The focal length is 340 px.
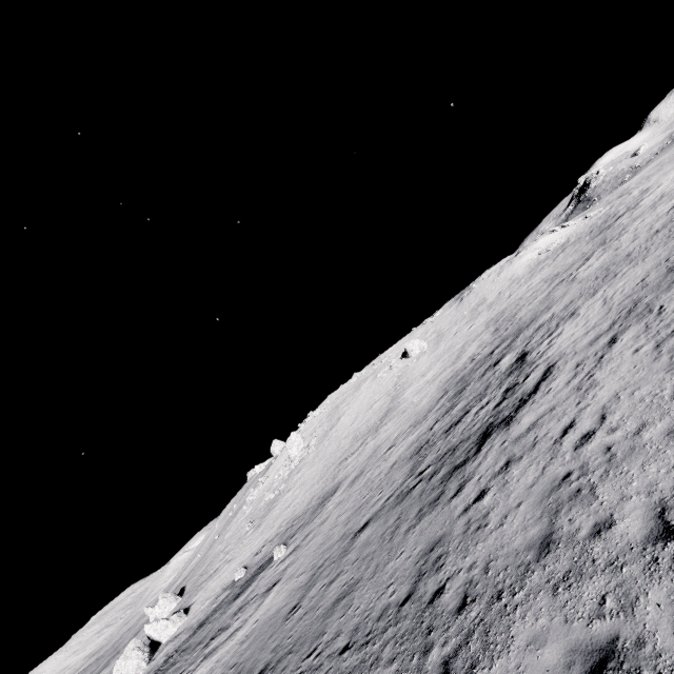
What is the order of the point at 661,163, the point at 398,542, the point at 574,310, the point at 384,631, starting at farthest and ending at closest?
the point at 661,163, the point at 574,310, the point at 398,542, the point at 384,631

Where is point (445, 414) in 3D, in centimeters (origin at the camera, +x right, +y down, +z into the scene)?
(701, 498, 2167)

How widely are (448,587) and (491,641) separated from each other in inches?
83.7

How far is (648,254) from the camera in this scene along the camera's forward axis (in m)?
17.8

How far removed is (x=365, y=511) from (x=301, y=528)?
11.2 metres

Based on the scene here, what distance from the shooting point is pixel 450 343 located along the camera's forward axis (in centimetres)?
4228

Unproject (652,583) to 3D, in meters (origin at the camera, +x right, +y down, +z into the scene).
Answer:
(4.51, 3.53, 4.82)

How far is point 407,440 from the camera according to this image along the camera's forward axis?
23844 mm

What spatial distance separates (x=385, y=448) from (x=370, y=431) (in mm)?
9708

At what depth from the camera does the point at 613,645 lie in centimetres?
456

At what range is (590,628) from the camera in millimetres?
4953

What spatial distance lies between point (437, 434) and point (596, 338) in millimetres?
9313

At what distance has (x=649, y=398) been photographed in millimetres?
8180

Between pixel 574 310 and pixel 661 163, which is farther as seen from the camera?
pixel 661 163

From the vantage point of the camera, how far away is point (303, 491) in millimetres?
36688

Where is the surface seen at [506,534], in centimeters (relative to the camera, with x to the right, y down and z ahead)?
(402, 469, 801)

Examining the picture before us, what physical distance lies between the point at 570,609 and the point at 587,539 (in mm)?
1353

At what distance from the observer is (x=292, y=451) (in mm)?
53031

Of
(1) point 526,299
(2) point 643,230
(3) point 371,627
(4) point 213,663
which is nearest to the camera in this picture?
(3) point 371,627

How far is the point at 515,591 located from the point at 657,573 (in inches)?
97.5

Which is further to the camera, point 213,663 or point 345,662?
point 213,663

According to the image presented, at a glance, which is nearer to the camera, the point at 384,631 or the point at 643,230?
the point at 384,631

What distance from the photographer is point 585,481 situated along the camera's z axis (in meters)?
7.48
